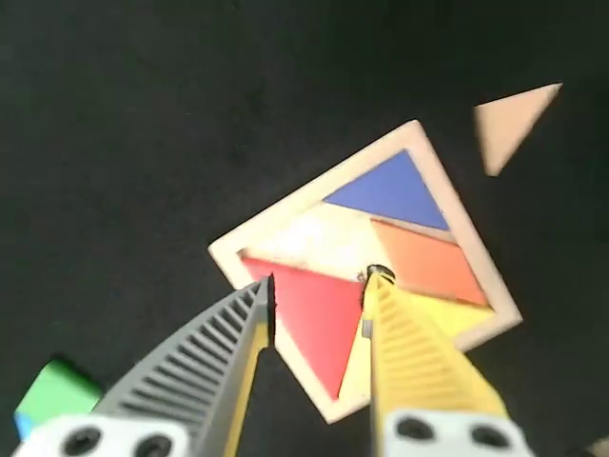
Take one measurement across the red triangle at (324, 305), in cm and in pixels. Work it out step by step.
True size ≈ 4.7 cm
Edge pixels: (287, 329), (360, 283)
Size in pixels = √((360 - 287)² + (329 - 283)²) = 86 px
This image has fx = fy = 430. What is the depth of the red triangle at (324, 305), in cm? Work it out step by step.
Distance = focal length · true size / size in pixels = 430 · 4.7 / 86 = 23.5 cm
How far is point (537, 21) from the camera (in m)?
0.190
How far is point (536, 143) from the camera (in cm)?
20.5
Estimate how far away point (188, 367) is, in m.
0.091
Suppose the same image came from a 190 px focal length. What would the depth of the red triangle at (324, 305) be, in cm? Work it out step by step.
Distance = focal length · true size / size in pixels = 190 · 4.7 / 86 = 10.4 cm
